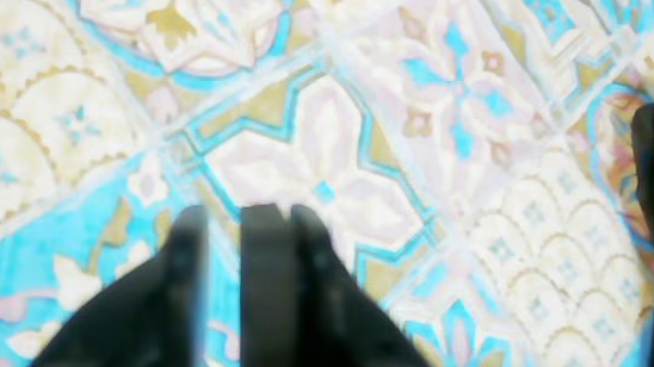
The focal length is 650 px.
Measured from the camera, the spot at (409,182) is 25 cm away.
The distance between the camera and the spot at (401,123) comes out to 26 cm.
The spot at (435,88) lies at roughly 28 cm from the camera.
Judging by eye, the spot at (104,110) is 19 cm from the camera.
The spot at (23,109) appears at a camera distance of 18 cm.
